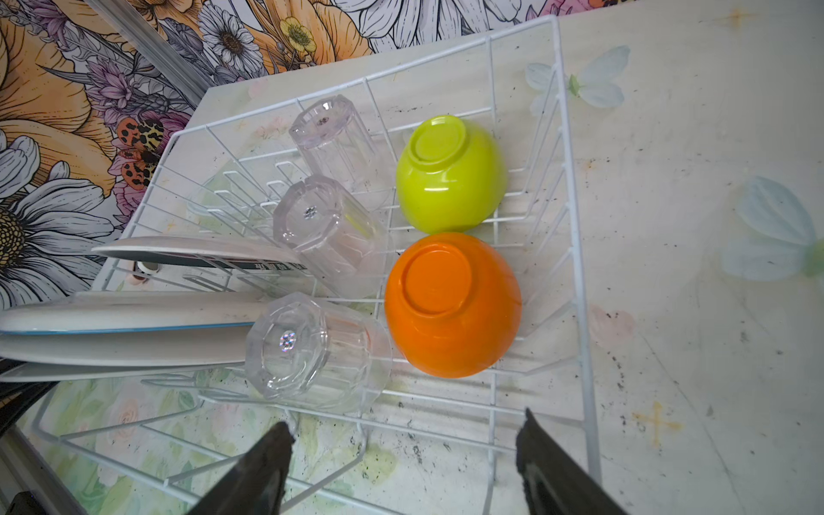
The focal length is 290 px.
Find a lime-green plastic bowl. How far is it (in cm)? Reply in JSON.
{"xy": [450, 177], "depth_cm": 23.1}
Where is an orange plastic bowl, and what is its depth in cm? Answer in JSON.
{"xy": [453, 292], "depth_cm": 18.9}
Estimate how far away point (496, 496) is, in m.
0.22
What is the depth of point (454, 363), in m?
0.19
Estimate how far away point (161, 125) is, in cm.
66.3
